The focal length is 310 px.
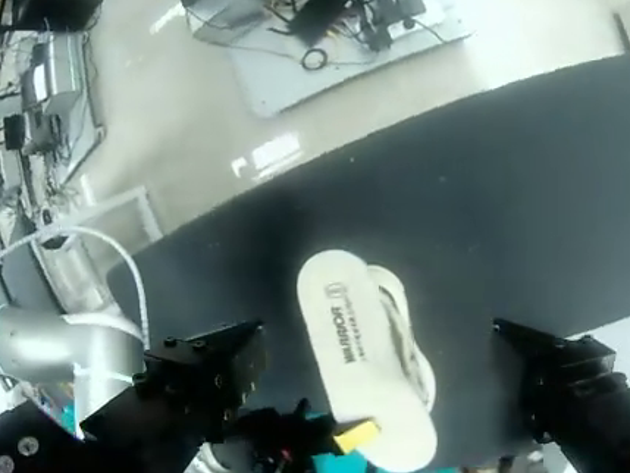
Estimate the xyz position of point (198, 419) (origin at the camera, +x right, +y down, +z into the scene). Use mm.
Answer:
(-31, 45, 64)

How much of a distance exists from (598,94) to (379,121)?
778 mm

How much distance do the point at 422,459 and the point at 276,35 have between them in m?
1.115

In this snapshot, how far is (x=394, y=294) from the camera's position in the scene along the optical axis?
0.336m

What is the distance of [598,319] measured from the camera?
29.2 cm

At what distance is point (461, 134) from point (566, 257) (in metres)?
0.203

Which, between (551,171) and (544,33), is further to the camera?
(544,33)

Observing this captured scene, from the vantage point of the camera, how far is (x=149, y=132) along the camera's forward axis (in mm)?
1260

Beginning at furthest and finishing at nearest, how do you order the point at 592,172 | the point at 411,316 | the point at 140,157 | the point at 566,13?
the point at 140,157
the point at 566,13
the point at 411,316
the point at 592,172

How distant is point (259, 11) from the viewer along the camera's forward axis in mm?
771

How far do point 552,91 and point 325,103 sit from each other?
83.6 centimetres

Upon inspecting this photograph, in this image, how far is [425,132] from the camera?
0.941ft

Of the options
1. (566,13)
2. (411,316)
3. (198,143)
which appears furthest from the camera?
(198,143)

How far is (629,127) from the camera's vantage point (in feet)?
0.655

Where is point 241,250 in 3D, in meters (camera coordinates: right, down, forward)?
(-0.099, 0.019, 0.407)

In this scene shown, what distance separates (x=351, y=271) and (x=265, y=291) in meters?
0.220

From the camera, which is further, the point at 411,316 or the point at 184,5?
the point at 184,5

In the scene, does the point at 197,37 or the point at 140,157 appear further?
the point at 140,157

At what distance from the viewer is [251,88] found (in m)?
0.978

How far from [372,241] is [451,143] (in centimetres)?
14.0

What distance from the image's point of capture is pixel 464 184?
293mm

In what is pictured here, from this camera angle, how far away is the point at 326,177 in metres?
0.336

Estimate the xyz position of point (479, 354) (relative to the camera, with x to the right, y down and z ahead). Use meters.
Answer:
(0.220, 0.170, 0.366)
